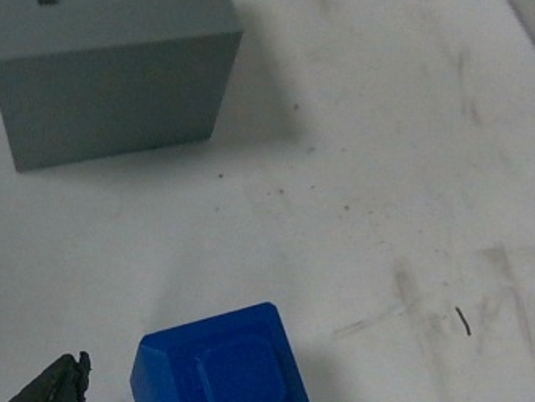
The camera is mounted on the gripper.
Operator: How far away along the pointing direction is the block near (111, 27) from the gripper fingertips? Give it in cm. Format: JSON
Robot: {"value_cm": 14.9}
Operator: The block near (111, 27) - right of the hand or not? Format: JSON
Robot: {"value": false}
